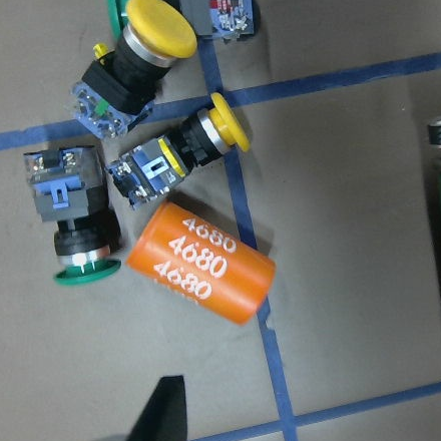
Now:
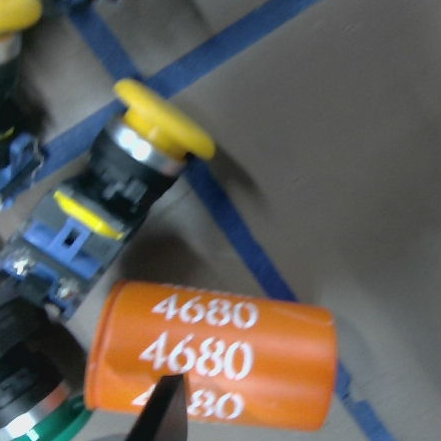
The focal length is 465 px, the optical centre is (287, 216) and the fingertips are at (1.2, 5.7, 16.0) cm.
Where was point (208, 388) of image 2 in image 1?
[196, 275]
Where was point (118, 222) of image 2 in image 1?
[186, 168]
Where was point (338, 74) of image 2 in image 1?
[330, 131]
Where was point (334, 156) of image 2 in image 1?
[310, 177]
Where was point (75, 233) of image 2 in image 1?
[160, 164]
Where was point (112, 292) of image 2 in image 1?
[162, 205]
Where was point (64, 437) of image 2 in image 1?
[98, 275]
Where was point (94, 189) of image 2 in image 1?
[177, 145]
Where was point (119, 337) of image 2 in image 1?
[161, 229]
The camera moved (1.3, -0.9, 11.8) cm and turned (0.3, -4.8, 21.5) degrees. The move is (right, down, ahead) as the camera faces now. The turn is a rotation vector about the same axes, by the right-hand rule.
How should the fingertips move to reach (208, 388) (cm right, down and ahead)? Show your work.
Match in image 1: (196, 275)
Lens distortion: small
Without the rotation = (196, 275) rotated by (-0.3, 4.8, -21.5) degrees = (263, 299)
Parallax in y = 299 - 388 = -89 px
Pixels from centre = 299 - 216 = 83 px
Depth = (focal length * move down - pixels from centre * move ahead) / parallax = (465 * (-0.9) - 83 * 11.8) / (-89) = (-418.5 - 979.4) / (-89) = -1397.9 / (-89) = 15.7 cm
Right of the camera = (x - centre x) * depth / focal length = (208 - 287) * 15.7 / 465 = -2.7 cm
Down from the camera = (y - centre y) * depth / focal length = (388 - 216) * 15.7 / 465 = 5.8 cm
From the fingertips = (right, down, depth) - fingertips = (-2.7, 5.8, 15.7) - (1.2, 5.7, 16.0) = (-3.9, 0.1, -0.3) cm
Between the fingers? maybe
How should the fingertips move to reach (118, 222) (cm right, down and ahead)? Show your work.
Match in image 1: (186, 168)
Lens distortion: small
Without the rotation = (186, 168) rotated by (-0.3, 4.8, -21.5) degrees = (215, 204)
Parallax in x = 215 - 118 = 97 px
Pixels from centre = 215 - 287 = -72 px
Depth = (focal length * move right - pixels from centre * move ahead) / parallax = (465 * 1.3 - (-72) * 11.8) / 97 = (604.5 - (-849.6)) / 97 = 1454.1 / 97 = 15.0 cm
Right of the camera = (x - centre x) * depth / focal length = (118 - 287) * 15.0 / 465 = -5.5 cm
Down from the camera = (y - centre y) * depth / focal length = (222 - 216) * 15.0 / 465 = 0.2 cm
From the fingertips = (right, down, depth) - fingertips = (-5.5, 0.2, 15.0) - (1.2, 5.7, 16.0) = (-6.7, -5.5, -1.0) cm
Between the fingers? no
